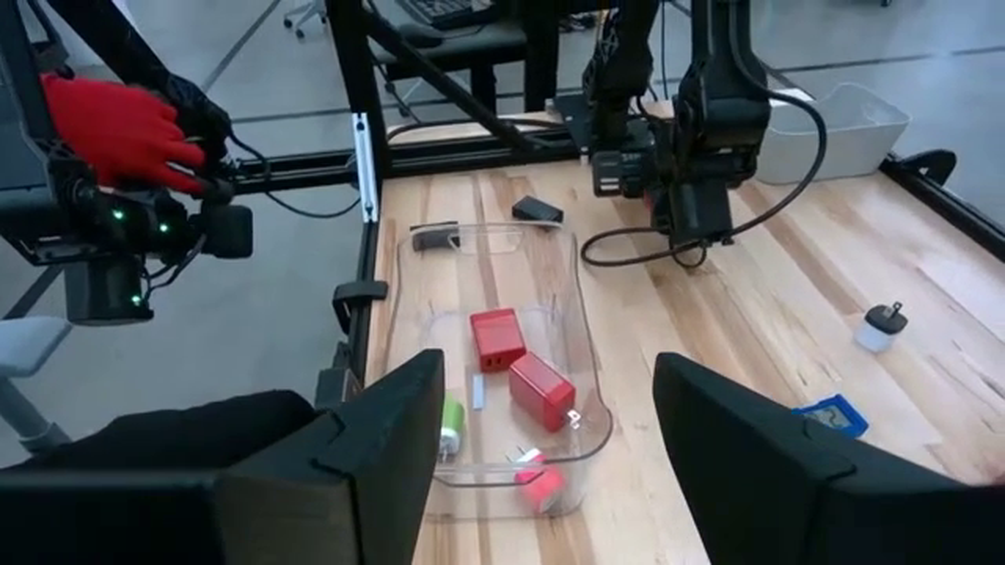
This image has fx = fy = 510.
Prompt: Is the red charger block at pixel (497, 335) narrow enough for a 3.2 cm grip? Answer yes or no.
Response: No.

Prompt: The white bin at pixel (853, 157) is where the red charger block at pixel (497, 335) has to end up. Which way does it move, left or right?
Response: Right.

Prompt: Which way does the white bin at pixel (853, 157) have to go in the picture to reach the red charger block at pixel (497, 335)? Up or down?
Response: Down.

